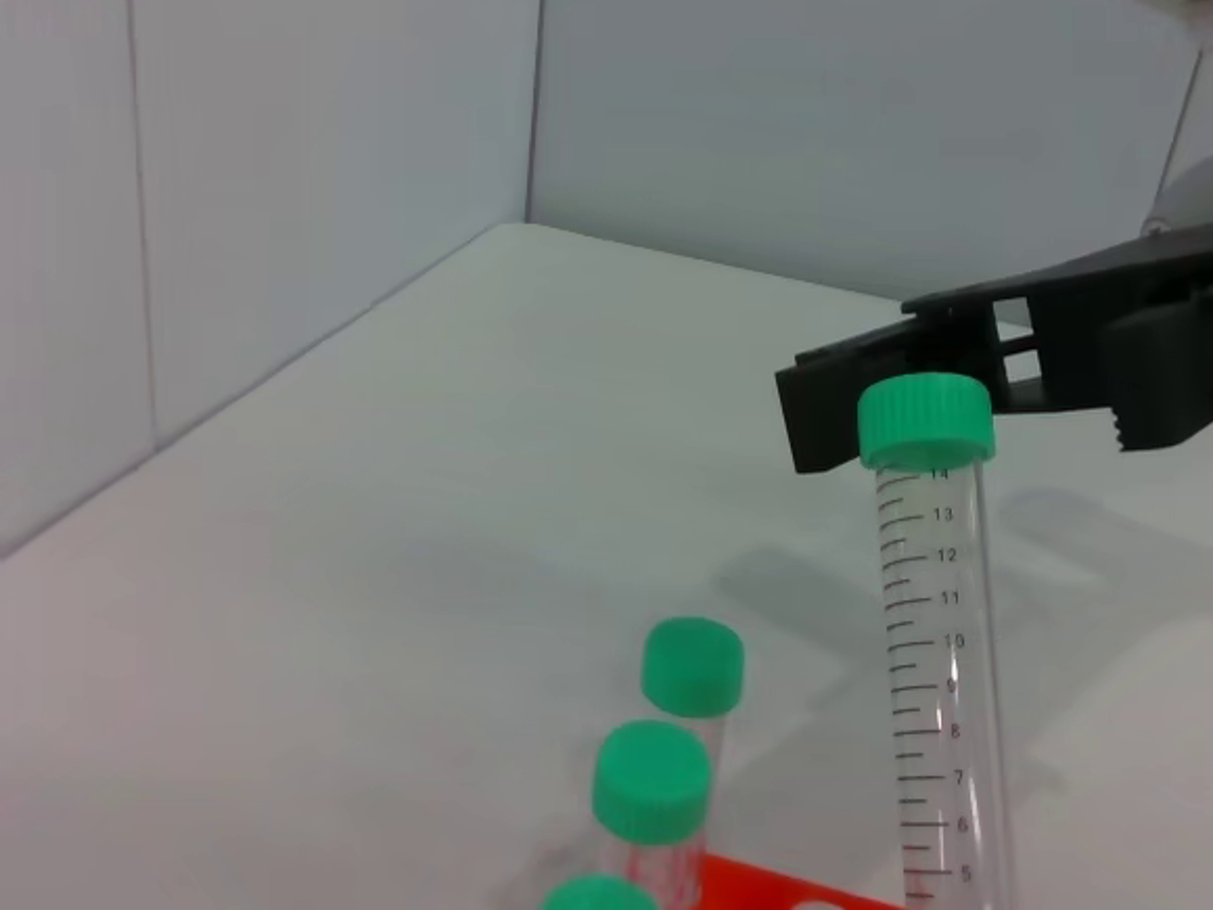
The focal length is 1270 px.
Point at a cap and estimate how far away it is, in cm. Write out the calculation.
Pixel: (653, 768)
Edge pixels: (651, 722), (651, 844)
Size in the image = 844 − 722 = 122 px
Physical size ≈ 2.1 cm
Distance from the camera = focal length × physical size ÷ size in the image = 1270 × 2.1 ÷ 122 = 21.9 cm
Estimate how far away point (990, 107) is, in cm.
70.6
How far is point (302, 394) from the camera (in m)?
0.57
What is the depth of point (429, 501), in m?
0.51
